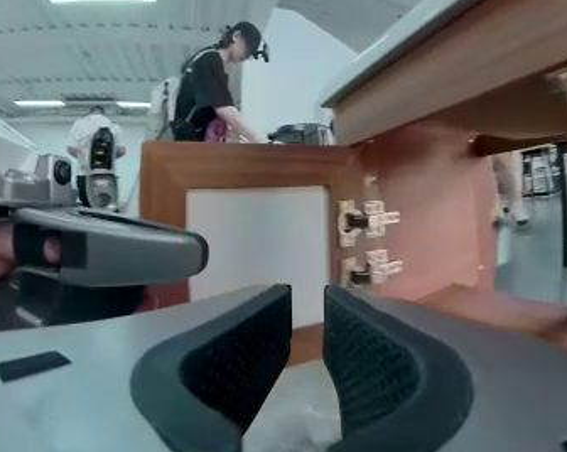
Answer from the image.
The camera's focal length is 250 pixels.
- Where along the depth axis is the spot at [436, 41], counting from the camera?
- 15.7cm
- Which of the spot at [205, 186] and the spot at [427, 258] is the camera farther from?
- the spot at [427, 258]
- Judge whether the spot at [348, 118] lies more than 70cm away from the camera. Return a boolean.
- false
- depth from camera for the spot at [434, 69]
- 16.9cm
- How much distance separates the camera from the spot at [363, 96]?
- 27.2cm
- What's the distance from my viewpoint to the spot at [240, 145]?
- 27.9cm
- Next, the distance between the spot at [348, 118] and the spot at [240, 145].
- 15.1cm
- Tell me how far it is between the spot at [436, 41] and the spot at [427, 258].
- 35.4cm
